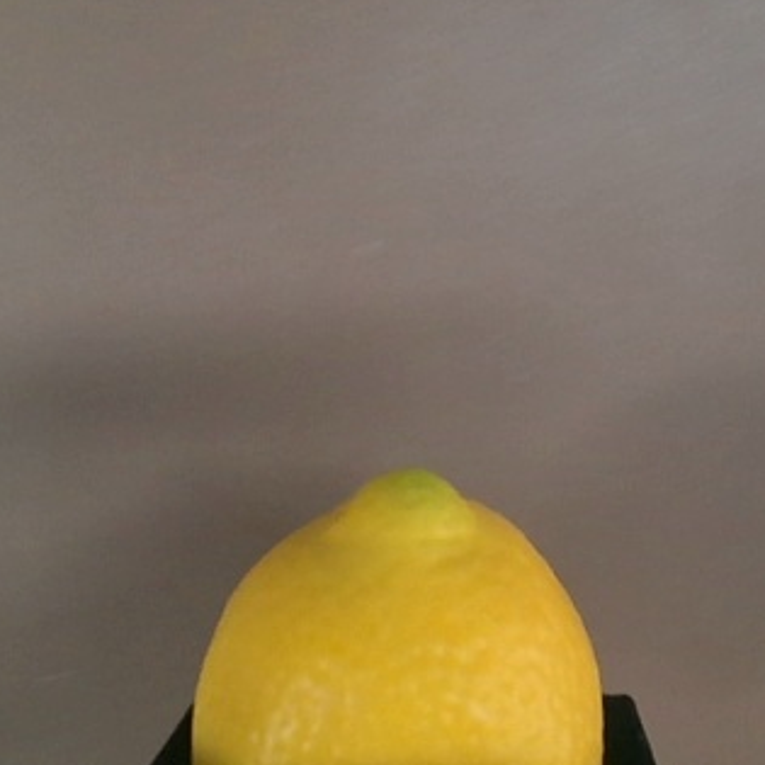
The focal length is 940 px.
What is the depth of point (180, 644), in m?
0.259
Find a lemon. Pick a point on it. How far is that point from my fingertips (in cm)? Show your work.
Where the fingertips would meet: pixel (410, 739), depth: about 16.4 cm
Lemon: pixel (399, 720), depth: about 11.1 cm
Ahead = object depth - fingertip depth = 11.1 - 16.4 = -5.3 cm
Right of the fingertips: about 0.2 cm
Down from the fingertips: about -2.2 cm
Distance = sqrt(ahead^2 + right^2 + down^2) = sqrt((-5.3)^2 + 0.2^2 + (-2.2)^2) = 5.7 cm
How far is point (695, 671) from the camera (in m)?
0.267
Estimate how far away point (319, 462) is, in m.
0.251
